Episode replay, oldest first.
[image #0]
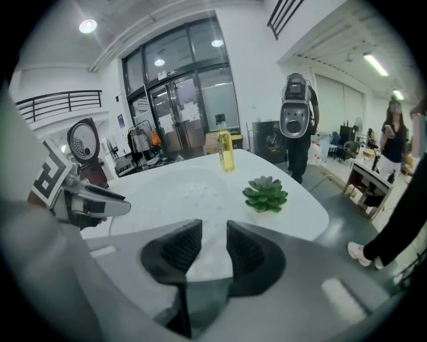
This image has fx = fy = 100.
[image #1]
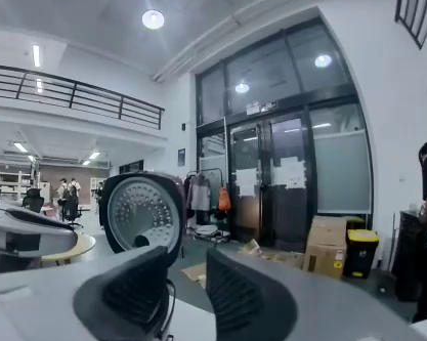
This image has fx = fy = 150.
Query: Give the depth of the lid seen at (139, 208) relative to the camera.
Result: 1.2 feet
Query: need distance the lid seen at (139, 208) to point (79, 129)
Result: 11.5 feet
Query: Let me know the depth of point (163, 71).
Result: 13.3 feet
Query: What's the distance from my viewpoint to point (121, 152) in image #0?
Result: 9.6 feet
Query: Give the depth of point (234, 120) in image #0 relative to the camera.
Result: 8.6 feet
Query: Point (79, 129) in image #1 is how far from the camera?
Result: 8.2 feet
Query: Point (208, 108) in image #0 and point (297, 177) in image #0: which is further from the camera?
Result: point (208, 108) in image #0
